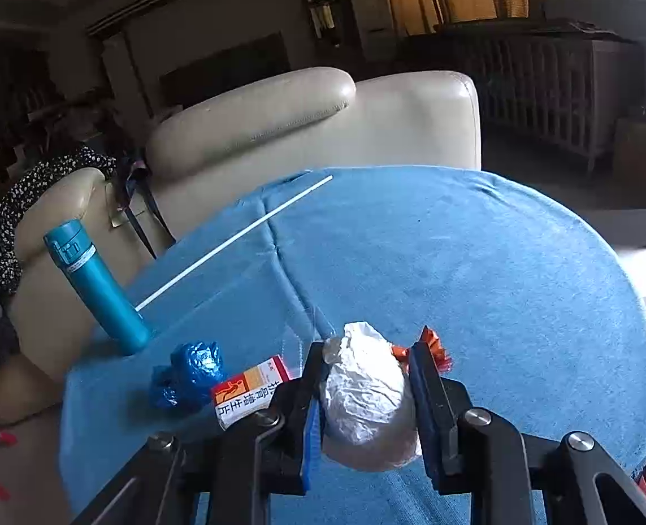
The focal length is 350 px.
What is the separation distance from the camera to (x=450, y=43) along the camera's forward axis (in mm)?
2196

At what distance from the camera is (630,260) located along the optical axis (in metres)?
1.02

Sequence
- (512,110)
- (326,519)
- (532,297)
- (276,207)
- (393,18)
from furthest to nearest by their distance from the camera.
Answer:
(393,18)
(512,110)
(276,207)
(532,297)
(326,519)

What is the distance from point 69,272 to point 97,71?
4.81 metres

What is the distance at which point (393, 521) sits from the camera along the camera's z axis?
0.22 metres

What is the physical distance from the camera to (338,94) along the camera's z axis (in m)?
0.75

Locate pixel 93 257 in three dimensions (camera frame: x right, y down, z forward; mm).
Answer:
(-327, -7, 413)

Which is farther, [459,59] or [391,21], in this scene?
[391,21]

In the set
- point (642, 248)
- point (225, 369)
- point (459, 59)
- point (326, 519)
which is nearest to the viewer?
point (326, 519)

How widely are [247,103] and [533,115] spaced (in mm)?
1879

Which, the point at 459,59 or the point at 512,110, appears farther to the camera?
the point at 459,59

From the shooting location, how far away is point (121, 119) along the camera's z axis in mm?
3831

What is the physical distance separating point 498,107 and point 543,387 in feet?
7.83

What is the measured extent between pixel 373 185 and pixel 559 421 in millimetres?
574

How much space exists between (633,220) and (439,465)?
6.141ft

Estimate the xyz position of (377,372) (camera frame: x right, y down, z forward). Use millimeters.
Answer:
(15, 32, 95)

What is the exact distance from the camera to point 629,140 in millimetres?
1243

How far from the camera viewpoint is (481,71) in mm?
2034

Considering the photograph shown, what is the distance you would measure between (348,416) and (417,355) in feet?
0.11

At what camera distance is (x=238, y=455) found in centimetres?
6.7

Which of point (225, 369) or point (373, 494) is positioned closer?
point (373, 494)

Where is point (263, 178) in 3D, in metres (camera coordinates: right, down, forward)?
(-0.148, -0.203, 0.821)

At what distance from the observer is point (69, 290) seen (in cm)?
80.8
